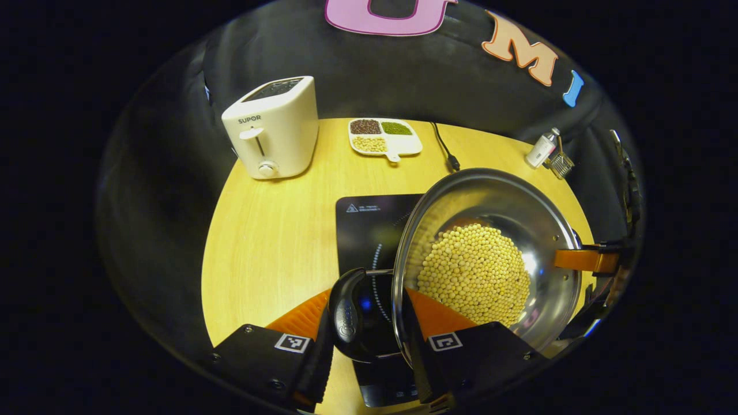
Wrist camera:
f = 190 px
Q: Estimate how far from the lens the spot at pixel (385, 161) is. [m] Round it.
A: 0.34
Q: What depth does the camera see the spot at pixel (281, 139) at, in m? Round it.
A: 0.21
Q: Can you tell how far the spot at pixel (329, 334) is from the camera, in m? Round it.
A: 0.08
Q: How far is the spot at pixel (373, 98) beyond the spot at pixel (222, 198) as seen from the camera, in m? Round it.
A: 0.13
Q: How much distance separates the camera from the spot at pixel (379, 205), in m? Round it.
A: 0.23
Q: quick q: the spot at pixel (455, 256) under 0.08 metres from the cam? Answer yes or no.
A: No
